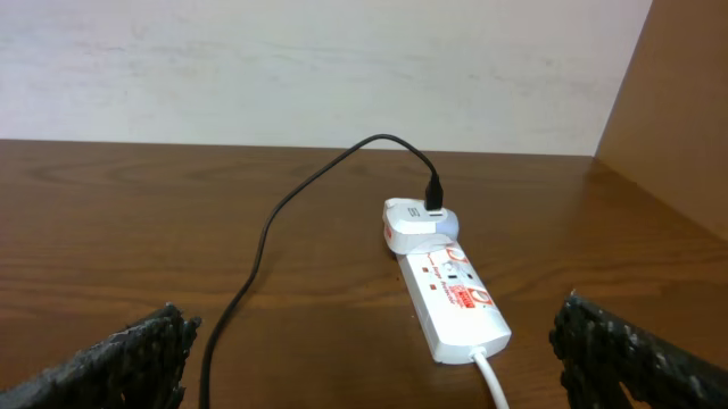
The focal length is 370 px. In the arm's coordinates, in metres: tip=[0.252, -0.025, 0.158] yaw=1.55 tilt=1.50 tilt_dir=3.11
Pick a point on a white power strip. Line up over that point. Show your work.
White power strip: pixel (463, 324)
Where the gripper would land: below the picture
Gap right in the picture ≈ 0.090 m
Gap up in the picture ≈ 0.140 m
Picture right, in the arm's axes = (cos(yaw), sin(yaw)) = (cos(1.55), sin(1.55)) = (0.021, 1.000)
Picture up, in the arm's axes = (-sin(yaw), cos(yaw)) = (-1.000, 0.021)
Move = gap right × picture right + gap up × picture up = 0.090 × (0.021, 1.000) + 0.140 × (-1.000, 0.021) = (-0.138, 0.093) m
Goal = tip + move = (0.252, -0.025) + (-0.138, 0.093) = (0.114, 0.068) m
Length of the move = √((-0.138)² + 0.093²) = 0.166 m
Already lined up (within 0.02 m)? 0.166 ≥ 0.02, so no
